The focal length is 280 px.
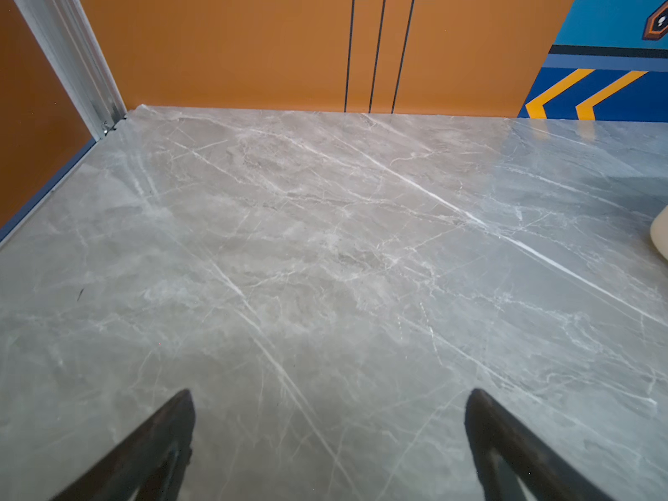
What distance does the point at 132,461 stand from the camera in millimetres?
65

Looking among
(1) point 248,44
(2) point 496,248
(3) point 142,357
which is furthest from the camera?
(1) point 248,44

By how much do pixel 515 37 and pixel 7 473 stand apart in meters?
0.598

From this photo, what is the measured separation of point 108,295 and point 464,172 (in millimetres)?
350

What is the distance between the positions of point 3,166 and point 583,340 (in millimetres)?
509

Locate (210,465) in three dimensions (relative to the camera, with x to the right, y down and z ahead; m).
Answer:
(-0.061, 0.098, 0.139)

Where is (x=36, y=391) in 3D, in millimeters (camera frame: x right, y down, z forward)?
(-164, 73, 157)

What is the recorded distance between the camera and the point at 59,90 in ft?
1.088

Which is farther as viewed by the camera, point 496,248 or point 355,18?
point 355,18

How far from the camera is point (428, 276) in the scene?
0.221 meters

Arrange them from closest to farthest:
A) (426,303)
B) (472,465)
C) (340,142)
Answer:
1. (472,465)
2. (426,303)
3. (340,142)

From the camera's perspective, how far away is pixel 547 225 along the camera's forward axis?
26.6cm

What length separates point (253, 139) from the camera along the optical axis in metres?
0.349

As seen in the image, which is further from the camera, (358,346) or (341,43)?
(341,43)

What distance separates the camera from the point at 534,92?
1.387 ft

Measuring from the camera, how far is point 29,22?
301 millimetres

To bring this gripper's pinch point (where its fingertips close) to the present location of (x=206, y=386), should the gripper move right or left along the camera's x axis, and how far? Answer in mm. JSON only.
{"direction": "left", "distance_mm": 73}

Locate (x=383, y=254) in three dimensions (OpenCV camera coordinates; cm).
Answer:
(4.1, 0.3, 23.3)

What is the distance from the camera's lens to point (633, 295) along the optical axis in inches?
8.54

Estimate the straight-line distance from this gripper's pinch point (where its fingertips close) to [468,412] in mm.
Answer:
46

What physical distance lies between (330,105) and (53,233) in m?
0.357

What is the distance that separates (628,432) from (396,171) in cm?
25.8

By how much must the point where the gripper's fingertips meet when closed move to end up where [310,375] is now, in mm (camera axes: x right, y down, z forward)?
(-14, 20, 74)

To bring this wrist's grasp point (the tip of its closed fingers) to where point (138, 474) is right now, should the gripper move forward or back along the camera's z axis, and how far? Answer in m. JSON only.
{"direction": "back", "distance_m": 0.028}

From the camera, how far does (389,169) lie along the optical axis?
0.318 meters

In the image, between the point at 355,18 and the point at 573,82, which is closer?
the point at 355,18

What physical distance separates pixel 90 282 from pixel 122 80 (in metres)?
0.334
